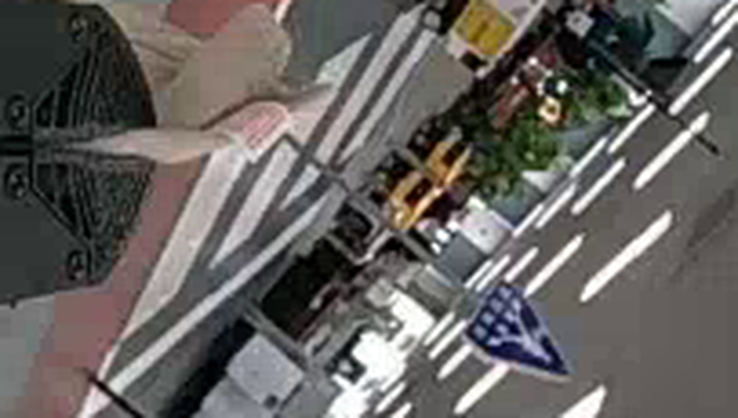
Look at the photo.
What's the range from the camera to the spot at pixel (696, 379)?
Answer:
418 cm
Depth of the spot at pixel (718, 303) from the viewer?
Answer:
462 cm
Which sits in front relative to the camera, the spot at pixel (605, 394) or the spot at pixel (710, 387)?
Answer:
the spot at pixel (710, 387)
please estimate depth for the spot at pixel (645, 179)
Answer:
909 cm
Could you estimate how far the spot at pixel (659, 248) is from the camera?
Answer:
655 cm
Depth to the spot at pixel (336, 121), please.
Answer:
614 cm
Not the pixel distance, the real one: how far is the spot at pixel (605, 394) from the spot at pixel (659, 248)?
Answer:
177 cm
